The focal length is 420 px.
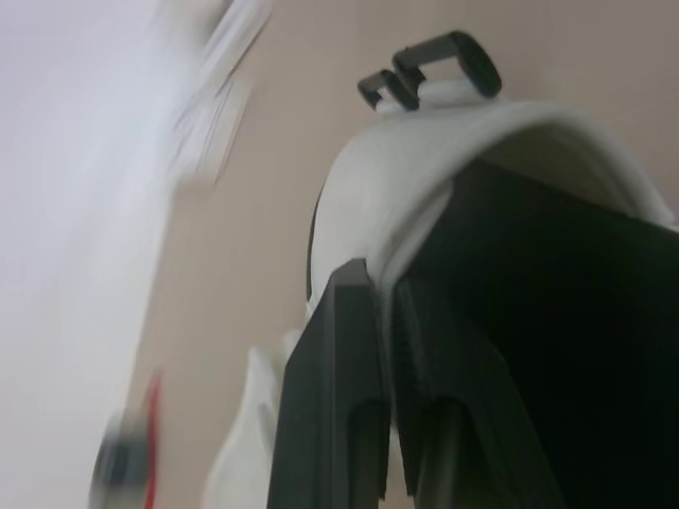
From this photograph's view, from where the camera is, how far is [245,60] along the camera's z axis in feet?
1.833

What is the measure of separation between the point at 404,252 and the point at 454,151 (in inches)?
0.94

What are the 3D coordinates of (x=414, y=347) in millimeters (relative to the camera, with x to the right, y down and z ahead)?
(12, 15, 66)

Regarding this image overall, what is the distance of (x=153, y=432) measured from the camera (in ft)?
1.396

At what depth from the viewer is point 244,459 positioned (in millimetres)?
258

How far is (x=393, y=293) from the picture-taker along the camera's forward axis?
79 mm

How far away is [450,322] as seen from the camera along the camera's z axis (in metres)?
0.068

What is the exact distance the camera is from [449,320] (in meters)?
0.068

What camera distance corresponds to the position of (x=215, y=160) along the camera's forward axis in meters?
0.531

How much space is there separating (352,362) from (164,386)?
44.6 cm

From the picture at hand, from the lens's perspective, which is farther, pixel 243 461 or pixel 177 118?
pixel 177 118

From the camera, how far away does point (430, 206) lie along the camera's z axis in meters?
0.086

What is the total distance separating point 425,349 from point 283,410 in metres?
0.023

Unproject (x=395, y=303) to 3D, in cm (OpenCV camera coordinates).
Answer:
(1.0, 0.9, 7.6)

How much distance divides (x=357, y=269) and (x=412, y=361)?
24 mm

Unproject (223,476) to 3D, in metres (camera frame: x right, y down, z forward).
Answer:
(-0.078, 0.147, 0.274)

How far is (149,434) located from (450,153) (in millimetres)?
458

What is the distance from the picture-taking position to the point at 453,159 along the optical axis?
0.086 meters

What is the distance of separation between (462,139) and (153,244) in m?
0.538
